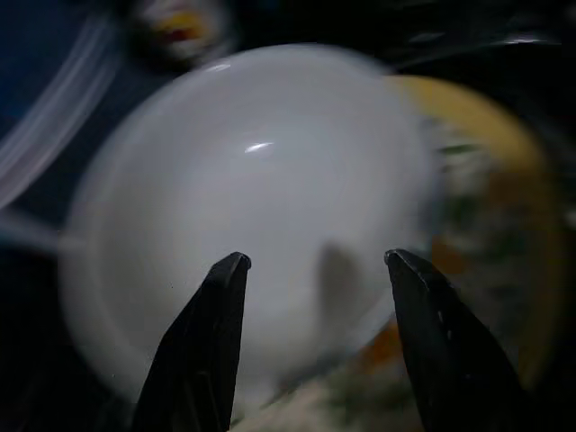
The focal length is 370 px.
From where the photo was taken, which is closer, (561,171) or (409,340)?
(409,340)

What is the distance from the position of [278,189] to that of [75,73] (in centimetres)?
20.8

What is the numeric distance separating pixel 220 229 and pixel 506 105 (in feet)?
0.504

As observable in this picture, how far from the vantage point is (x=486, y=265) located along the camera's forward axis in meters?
0.150

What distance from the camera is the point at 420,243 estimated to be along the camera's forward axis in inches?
6.14

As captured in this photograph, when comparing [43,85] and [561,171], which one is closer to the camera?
[561,171]

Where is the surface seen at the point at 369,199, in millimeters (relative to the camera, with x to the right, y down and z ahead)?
(36, -7, 169)

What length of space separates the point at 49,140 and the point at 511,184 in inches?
11.88

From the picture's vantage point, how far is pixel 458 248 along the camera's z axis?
0.153 m

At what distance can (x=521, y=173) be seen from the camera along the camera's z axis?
154 millimetres

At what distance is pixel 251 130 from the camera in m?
0.206

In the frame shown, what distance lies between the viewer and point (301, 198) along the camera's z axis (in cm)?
18.9

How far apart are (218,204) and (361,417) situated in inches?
4.88

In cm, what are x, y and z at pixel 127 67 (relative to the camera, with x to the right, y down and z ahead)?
(-12.8, -11.5, 28.7)

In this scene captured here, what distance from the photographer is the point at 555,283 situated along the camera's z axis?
0.460ft

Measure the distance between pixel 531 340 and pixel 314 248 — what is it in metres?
0.094

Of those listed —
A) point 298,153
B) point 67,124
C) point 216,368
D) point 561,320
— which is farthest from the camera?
point 67,124

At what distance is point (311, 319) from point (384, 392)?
40mm

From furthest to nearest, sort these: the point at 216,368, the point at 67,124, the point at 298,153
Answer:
the point at 67,124 > the point at 298,153 > the point at 216,368

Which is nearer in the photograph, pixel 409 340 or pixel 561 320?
pixel 409 340

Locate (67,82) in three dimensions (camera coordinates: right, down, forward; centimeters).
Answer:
(-17.3, -10.1, 28.3)

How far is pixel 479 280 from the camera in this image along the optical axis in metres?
0.148

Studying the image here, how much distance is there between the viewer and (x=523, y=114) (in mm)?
167
